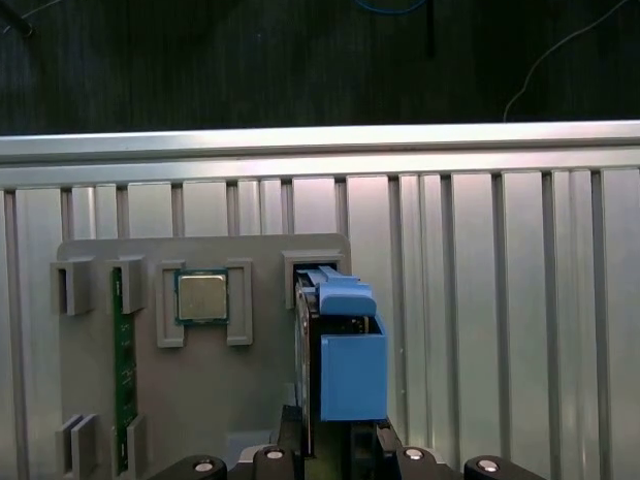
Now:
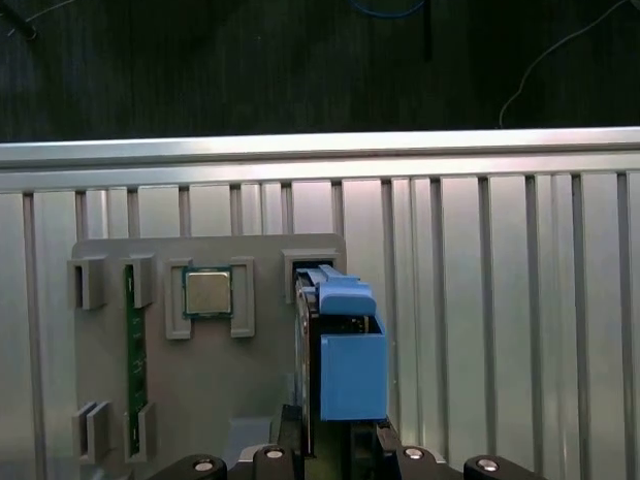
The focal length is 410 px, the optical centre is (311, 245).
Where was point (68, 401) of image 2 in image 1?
[53, 413]
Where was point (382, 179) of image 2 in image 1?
[389, 175]
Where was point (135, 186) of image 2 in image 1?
[125, 183]
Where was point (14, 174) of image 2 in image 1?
out of view
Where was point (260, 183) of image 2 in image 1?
[259, 179]
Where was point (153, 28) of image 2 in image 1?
[151, 25]
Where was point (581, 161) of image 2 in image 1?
[601, 156]
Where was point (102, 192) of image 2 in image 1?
[89, 189]
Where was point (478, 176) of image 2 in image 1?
[491, 172]
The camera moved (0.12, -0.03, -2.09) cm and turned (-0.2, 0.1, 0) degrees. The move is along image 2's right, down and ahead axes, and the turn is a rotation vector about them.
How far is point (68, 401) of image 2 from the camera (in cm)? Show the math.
Match in image 1: (53, 413)
Lens distortion: small
Without the rotation = (53, 413) rotated by (0.2, -0.1, 0) degrees = (52, 412)
Disparity in x = 52 − 68 = -16 px
Pixels from centre = 52 − 311 = -259 px
Depth = (focal length × move right − pixels from centre × move ahead) ÷ disparity = (410 × 0.12 − (-259) × (-2.09)) ÷ (-16) = (49.2 − 541.31) ÷ (-16) = -492.11 ÷ (-16) = 30.8 cm
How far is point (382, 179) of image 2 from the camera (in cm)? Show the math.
Match in image 1: (389, 175)
Lens distortion: small
Without the rotation = (389, 175) rotated by (0.2, -0.1, 0) degrees = (388, 174)
Disparity in x = 388 − 382 = 6 px, too small to triangulate
Depth ≈ 32.3 cm
